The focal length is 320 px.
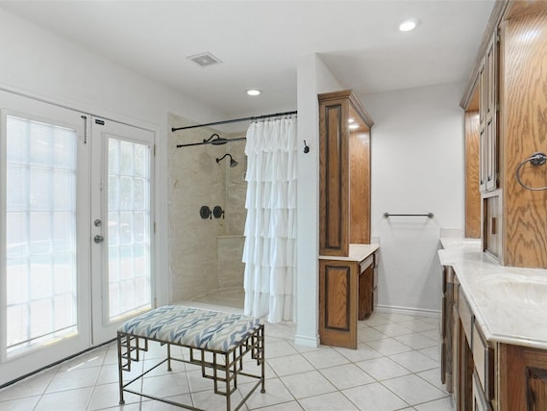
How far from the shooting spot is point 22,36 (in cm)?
216

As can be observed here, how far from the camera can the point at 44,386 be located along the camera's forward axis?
2.08 meters

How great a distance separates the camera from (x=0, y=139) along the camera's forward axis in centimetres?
203

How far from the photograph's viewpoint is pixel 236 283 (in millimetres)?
4542

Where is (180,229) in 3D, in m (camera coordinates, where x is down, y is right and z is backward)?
(0.28, -1.11, -3.73)

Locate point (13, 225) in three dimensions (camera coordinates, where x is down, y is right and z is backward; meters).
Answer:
(0.14, -1.77, -2.10)

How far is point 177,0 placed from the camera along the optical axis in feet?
6.62

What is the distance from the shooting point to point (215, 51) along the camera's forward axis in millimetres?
2688

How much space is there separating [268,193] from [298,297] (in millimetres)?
999

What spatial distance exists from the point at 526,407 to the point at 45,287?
2.74m

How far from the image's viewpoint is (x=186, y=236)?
383 centimetres

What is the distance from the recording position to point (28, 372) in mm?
2162

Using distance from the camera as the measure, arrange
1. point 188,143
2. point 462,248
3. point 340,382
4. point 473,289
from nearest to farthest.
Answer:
1. point 473,289
2. point 340,382
3. point 462,248
4. point 188,143

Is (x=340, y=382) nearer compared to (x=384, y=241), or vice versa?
(x=340, y=382)

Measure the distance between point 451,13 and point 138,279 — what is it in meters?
3.41

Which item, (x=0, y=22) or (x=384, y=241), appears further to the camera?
(x=384, y=241)

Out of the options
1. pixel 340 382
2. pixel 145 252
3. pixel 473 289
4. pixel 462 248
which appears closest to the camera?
pixel 473 289

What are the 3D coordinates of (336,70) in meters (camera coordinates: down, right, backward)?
(-1.32, 0.62, -3.16)

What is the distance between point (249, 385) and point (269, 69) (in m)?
2.71

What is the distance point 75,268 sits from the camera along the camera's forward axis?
250 cm

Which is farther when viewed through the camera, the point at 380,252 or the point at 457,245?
the point at 380,252

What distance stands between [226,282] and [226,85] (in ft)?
8.61

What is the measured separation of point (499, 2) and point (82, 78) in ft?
9.61
